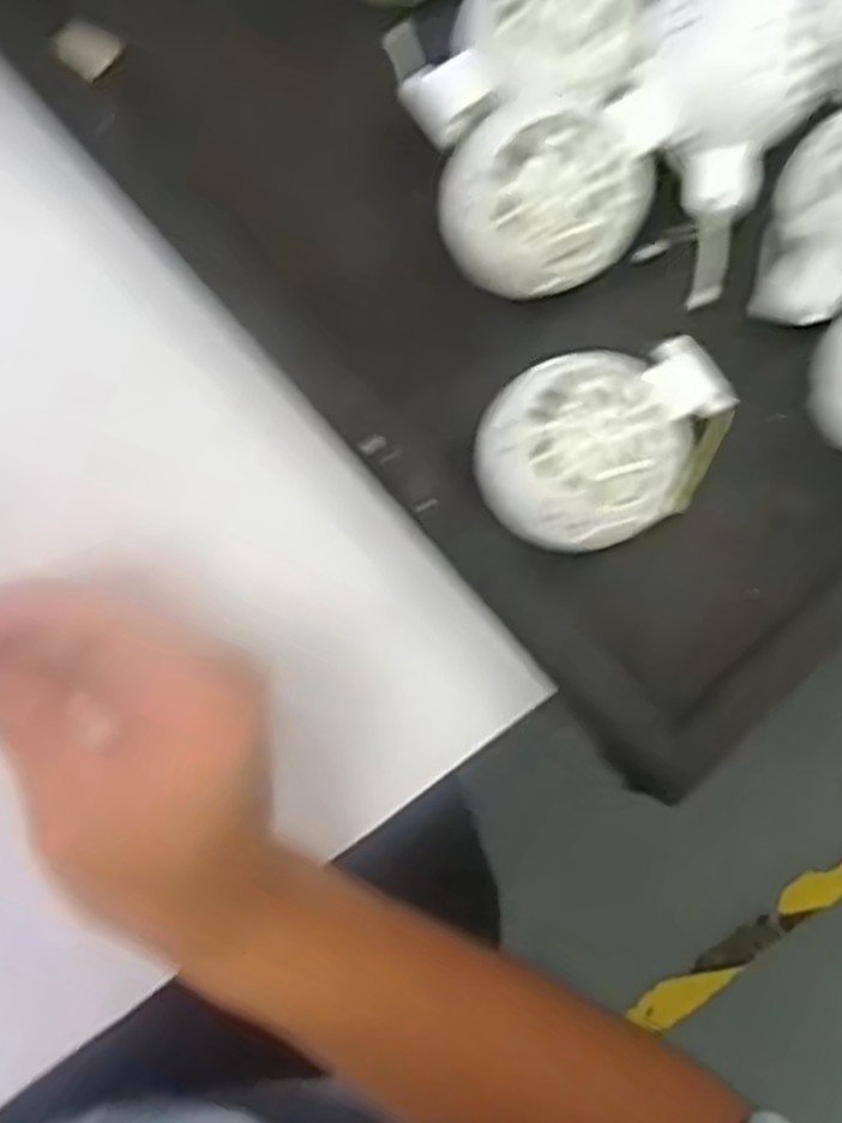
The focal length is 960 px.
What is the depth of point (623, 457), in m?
0.29
